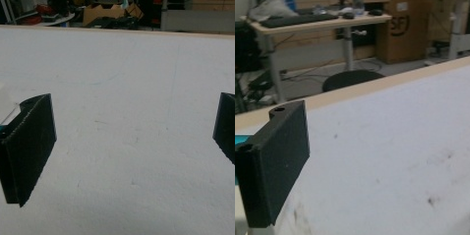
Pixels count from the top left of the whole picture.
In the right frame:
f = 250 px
The range from the camera to the surface at 321,18 is 144.9 centimeters.
The z-distance from the camera to the surface at 427,175 is 26.4 centimeters.
The z-distance from the camera to the surface at 407,168 is 27.6 centimeters.
Relative to the camera, the surface at 414,211 sits at a depth of 22.5 centimeters.
